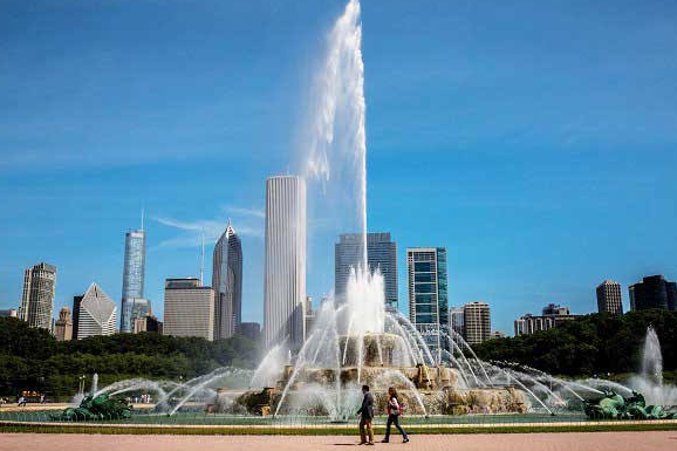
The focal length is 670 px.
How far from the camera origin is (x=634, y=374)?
7563 centimetres

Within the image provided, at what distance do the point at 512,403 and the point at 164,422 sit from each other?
16971 millimetres

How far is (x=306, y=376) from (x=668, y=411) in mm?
16807

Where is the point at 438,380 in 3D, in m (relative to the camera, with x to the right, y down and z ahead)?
(5.18, 8.00, 34.59)

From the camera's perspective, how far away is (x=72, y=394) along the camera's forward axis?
7066 cm

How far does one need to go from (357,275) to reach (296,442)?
28152 mm

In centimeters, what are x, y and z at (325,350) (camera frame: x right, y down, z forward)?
(-94, 877, 4688)

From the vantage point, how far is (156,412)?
37.0 m

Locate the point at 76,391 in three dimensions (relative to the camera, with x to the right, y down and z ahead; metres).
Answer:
(-29.49, 18.74, 75.80)

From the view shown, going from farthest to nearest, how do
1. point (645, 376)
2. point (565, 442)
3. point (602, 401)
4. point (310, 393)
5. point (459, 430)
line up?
point (645, 376), point (310, 393), point (602, 401), point (459, 430), point (565, 442)

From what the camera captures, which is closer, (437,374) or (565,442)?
(565,442)

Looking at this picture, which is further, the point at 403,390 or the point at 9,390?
the point at 9,390

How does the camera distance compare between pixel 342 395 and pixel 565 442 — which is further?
pixel 342 395

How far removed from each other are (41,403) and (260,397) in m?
30.9

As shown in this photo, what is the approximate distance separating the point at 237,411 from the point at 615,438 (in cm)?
2013

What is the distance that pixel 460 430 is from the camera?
21.6 meters

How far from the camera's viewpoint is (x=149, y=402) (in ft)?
224

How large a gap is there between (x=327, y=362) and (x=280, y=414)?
49.1 feet

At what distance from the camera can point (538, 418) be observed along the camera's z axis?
27279mm

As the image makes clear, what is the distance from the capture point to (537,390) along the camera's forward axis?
59448mm

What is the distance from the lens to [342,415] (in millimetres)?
28474

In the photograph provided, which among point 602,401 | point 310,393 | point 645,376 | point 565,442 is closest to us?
point 565,442

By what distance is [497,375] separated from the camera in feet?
240
